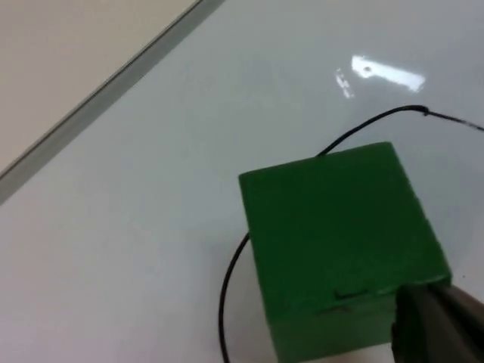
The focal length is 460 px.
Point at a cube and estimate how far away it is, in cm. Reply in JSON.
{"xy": [340, 235], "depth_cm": 13.3}
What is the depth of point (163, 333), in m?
0.179
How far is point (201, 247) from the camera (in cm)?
19.9
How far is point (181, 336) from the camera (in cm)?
17.8
